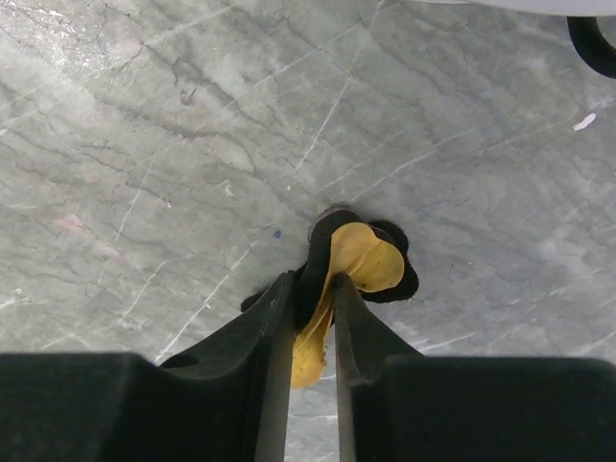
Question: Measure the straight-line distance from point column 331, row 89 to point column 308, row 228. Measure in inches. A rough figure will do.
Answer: 2

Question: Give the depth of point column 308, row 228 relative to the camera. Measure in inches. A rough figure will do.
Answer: 6

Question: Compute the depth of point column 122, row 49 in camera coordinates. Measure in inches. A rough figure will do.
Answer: 5

